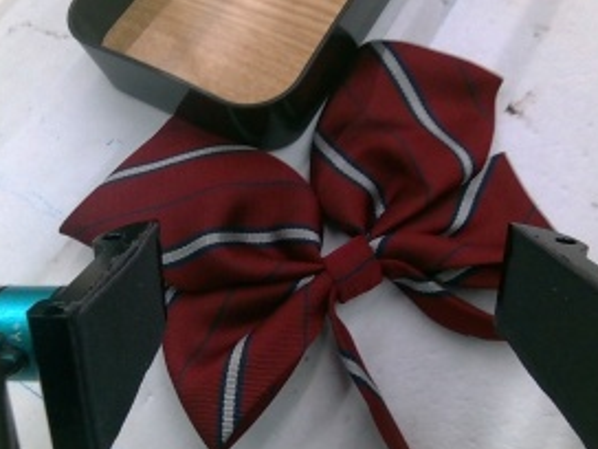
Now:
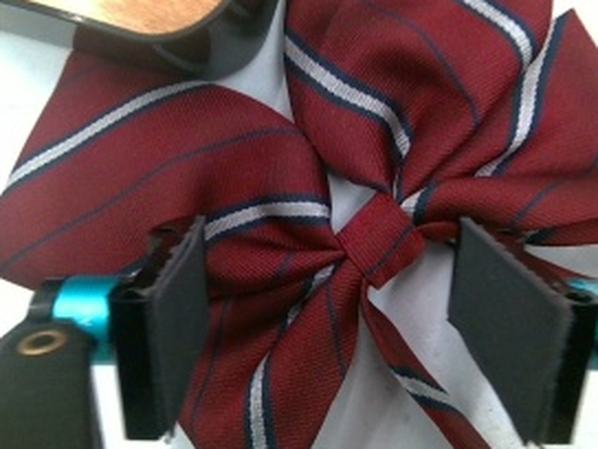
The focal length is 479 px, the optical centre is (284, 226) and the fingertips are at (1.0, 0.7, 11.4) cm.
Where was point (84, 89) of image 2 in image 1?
[174, 137]
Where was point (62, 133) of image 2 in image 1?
[150, 158]
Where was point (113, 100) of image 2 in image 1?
[191, 146]
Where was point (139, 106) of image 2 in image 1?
[207, 153]
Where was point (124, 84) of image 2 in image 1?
[202, 140]
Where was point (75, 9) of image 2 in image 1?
[190, 81]
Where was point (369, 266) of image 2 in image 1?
[339, 279]
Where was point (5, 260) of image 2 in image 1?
[82, 229]
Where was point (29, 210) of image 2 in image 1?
[112, 200]
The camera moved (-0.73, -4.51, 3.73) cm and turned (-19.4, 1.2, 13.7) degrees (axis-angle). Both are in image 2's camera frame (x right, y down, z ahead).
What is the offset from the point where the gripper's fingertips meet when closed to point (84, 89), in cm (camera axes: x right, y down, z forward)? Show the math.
Match in image 1: (174, 137)
Lens distortion: small
Without the rotation = (174, 137) rotated by (19.4, -1.2, -13.7) degrees = (108, -13)
Shift in y = -13 - 89 = -102 px
Pixels from centre = -13 - 226 = -239 px
Depth = (focal length × move down - pixels from centre × move ahead) / shift = (479 × (-4.51) - (-239) × 3.73) / (-102) = (-2160.29 - (-891.47)) / (-102) = -1268.82 / (-102) = 12.4 cm
Right of the camera = (x - centre x) × depth / focal length = (84 - 284) × 12.4 / 479 = -5.2 cm
Down from the camera = (y - centre y) × depth / focal length = (89 - 226) × 12.4 / 479 = -3.5 cm
From the fingertips = (right, down, depth) - fingertips = (-5.2, -3.5, 12.4) - (1.0, 0.7, 11.4) = (-6.2, -4.2, 1.0) cm
Is that point where the fingertips would close? no
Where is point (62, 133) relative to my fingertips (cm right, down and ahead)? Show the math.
Match in image 1: (150, 158)
Lens distortion: small
Without the rotation = (150, 158) rotated by (19.4, -1.2, -13.7) degrees = (90, 19)
Shift in y = 19 - 133 = -114 px
Pixels from centre = 19 - 226 = -207 px
Depth = (focal length × move down - pixels from centre × move ahead) / shift = (479 × (-4.51) - (-207) × 3.73) / (-114) = (-2160.29 - (-772.11)) / (-114) = -1388.18 / (-114) = 12.2 cm
Right of the camera = (x - centre x) × depth / focal length = (62 - 284) × 12.2 / 479 = -5.7 cm
Down from the camera = (y - centre y) × depth / focal length = (133 - 226) × 12.2 / 479 = -2.4 cm
From the fingertips = (right, down, depth) - fingertips = (-5.7, -2.4, 12.2) - (1.0, 0.7, 11.4) = (-6.7, -3.1, 0.8) cm
Is that point where the fingertips would close? no
